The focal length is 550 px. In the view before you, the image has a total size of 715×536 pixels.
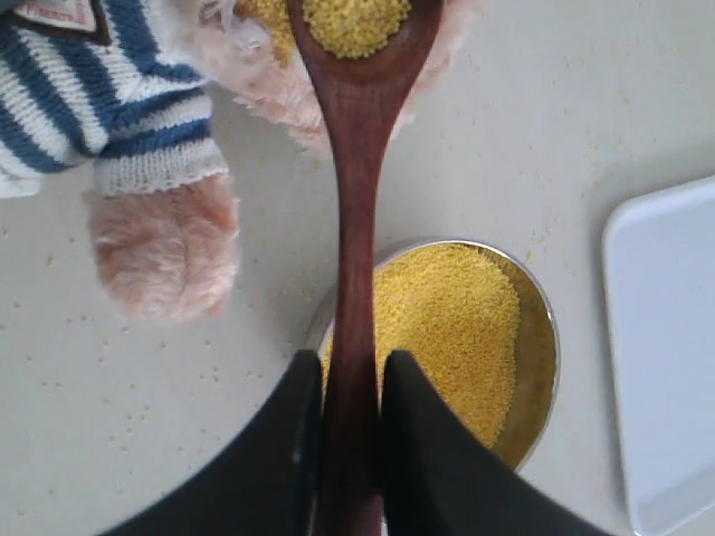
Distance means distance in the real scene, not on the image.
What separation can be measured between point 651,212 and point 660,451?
18.8 centimetres

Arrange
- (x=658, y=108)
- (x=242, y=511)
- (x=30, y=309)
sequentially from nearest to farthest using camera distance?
1. (x=242, y=511)
2. (x=30, y=309)
3. (x=658, y=108)

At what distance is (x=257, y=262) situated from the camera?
0.290 meters

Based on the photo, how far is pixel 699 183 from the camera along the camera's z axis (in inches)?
16.10

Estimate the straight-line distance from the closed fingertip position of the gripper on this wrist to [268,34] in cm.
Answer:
10.3

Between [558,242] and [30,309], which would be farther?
[558,242]

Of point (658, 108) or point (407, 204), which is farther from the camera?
point (658, 108)

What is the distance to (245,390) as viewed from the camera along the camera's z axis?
0.294 m

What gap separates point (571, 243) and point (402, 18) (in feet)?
0.997

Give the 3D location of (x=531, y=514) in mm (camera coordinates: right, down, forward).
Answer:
(20, 31, 64)

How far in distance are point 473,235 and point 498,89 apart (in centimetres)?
9.0

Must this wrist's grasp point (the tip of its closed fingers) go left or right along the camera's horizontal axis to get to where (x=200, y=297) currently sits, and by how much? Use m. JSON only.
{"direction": "left", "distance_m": 0.050}

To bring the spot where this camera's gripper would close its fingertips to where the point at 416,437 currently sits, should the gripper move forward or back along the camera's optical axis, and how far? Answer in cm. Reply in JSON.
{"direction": "back", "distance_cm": 3.7}

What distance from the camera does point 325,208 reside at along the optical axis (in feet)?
0.988

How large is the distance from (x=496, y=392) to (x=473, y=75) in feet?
0.608

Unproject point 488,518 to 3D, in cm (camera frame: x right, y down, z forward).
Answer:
(1.5, 3.1, 6.2)

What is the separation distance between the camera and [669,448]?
435mm

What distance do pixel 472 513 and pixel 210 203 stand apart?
0.148 meters

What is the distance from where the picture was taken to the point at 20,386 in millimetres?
252

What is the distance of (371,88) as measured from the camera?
0.107 m

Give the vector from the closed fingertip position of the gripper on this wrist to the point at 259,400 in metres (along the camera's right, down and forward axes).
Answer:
(-0.051, 0.052, 0.177)

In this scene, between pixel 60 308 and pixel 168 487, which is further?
pixel 168 487

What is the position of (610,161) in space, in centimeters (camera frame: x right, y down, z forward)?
(17.6, -5.8, 38.2)

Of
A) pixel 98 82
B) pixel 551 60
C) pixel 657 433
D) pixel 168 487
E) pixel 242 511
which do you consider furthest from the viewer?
pixel 657 433

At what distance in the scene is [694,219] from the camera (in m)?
0.420

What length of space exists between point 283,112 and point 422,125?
0.137m

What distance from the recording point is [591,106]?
0.370 m
